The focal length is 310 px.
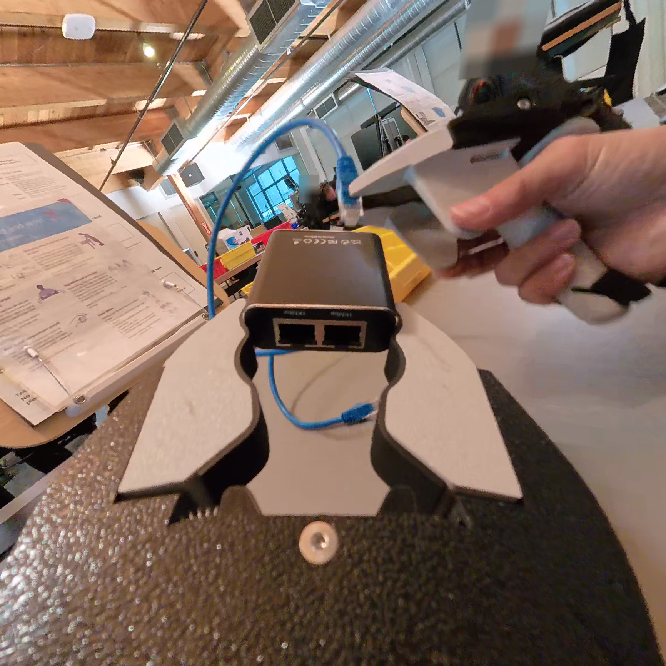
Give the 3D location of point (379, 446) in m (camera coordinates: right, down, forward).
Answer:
(0.011, 0.027, 0.074)

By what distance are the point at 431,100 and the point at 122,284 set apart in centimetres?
127.9

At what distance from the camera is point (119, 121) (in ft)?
15.773

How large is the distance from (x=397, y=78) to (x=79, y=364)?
1.424m

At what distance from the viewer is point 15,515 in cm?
39.9

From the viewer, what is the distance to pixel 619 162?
0.145 m

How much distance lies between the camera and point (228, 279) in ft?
6.632

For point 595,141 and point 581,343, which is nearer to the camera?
point 595,141

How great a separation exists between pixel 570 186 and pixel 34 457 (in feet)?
7.364

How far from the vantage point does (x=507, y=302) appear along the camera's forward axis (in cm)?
34.2

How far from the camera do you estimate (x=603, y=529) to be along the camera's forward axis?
2.23 inches

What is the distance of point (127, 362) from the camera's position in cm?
39.5

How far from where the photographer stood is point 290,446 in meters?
0.286

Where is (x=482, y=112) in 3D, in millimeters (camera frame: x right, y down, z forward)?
(73, -109, 155)

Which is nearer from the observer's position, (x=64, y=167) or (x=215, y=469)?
(x=215, y=469)

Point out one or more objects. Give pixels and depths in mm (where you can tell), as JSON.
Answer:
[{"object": "grey table", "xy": [551, 360], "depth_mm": 245}, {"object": "cord", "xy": [211, 252]}, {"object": "printed sheet", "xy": [52, 280], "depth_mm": 399}, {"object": "black switch", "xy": [321, 276], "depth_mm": 117}]

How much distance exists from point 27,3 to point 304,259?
4.062 metres

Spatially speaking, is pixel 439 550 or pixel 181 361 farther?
pixel 181 361
